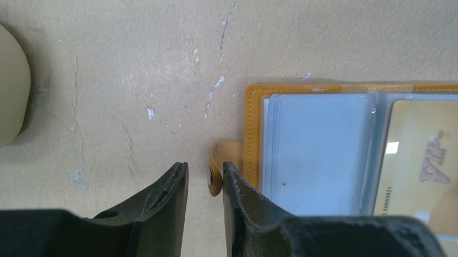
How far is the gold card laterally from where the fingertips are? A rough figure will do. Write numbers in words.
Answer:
Right by fourteen centimetres
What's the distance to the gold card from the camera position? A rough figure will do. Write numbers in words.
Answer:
Sixteen centimetres
